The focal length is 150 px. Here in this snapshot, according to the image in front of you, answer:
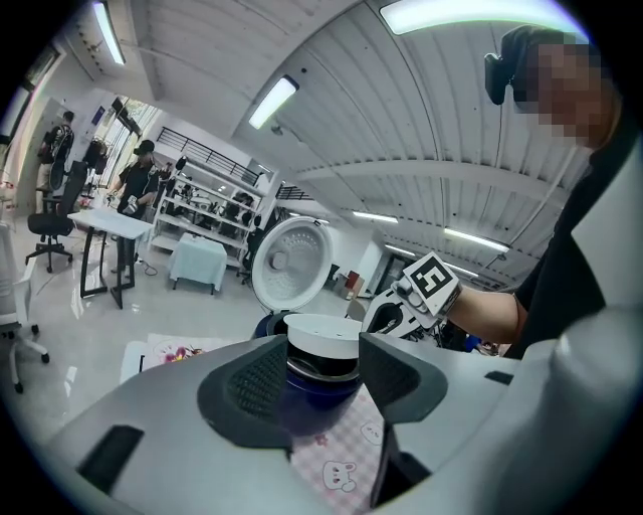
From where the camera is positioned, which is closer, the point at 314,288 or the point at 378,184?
the point at 314,288

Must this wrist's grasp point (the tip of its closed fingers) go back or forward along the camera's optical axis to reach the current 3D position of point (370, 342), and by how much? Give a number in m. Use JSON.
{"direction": "back", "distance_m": 0.028}

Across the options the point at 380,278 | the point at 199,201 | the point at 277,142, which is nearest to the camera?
the point at 199,201

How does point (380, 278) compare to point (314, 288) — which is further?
point (380, 278)

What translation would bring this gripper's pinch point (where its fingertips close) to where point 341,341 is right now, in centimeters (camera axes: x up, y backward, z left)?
(-7.1, -10.8, -2.4)

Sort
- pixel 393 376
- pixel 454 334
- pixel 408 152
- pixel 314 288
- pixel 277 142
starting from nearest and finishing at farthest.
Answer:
pixel 393 376
pixel 314 288
pixel 408 152
pixel 277 142
pixel 454 334

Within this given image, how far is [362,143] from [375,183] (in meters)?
1.041

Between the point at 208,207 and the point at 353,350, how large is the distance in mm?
3384

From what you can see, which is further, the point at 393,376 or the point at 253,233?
the point at 253,233

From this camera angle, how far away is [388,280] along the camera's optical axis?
4.876m

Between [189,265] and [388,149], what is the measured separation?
306.8 cm

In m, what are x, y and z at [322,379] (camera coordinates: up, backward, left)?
(-0.197, -0.215, -0.002)

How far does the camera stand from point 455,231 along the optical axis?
2.193 metres

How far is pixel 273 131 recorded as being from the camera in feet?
5.743

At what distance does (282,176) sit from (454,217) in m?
4.053

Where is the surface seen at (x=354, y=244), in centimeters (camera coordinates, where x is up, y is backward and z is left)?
(54.2, -508.1, -114.0)

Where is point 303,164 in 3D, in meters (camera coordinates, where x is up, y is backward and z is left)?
(2.265, -3.218, 0.389)

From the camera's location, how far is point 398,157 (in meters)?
1.835

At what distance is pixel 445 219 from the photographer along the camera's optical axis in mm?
2682

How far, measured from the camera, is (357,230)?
506.5cm

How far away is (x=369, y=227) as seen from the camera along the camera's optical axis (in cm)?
488.9

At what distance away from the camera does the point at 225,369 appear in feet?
0.168

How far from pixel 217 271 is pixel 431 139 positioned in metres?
3.143

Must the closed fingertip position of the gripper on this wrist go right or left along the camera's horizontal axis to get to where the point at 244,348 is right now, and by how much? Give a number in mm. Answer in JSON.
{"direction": "left", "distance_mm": 48}

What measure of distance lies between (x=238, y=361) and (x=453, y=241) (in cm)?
480.7

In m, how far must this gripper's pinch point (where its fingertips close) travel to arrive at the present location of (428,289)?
0.185

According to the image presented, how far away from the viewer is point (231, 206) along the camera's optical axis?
291.4 centimetres
